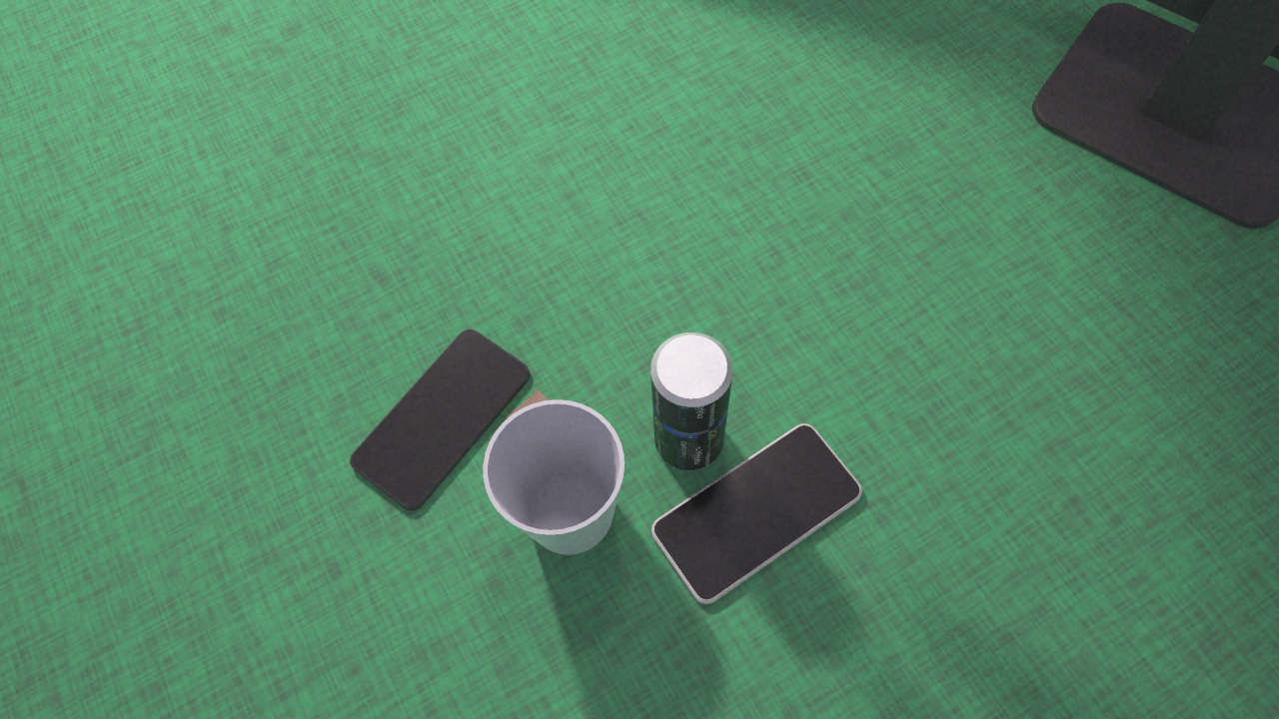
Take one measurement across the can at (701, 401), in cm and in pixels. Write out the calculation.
True size ≈ 4.9 cm
Edges: (652, 401), (728, 401)
Size in pixels = 728 - 652 = 76 px
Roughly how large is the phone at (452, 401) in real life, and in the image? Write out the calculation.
True size ≈ 14.3 cm
Edges: (379, 488), (499, 347)
Size in pixels = √((499 - 379)² + (488 - 347)²) = 185 px
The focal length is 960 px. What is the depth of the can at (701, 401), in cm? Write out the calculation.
Distance from the camera = focal length × true size / size in pixels = 960 × 4.9 / 76 = 61.9 cm
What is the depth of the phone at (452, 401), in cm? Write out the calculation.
Distance from the camera = focal length × true size / size in pixels = 960 × 14.3 / 185 = 74.2 cm
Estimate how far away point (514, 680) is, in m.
0.664
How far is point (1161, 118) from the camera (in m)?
0.830
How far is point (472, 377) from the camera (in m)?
0.754
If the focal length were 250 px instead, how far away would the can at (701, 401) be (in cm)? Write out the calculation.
Distance from the camera = focal length × true size / size in pixels = 250 × 4.9 / 76 = 16.1 cm
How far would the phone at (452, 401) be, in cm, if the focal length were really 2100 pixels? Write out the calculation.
Distance from the camera = focal length × true size / size in pixels = 2100 × 14.3 / 185 = 162.3 cm
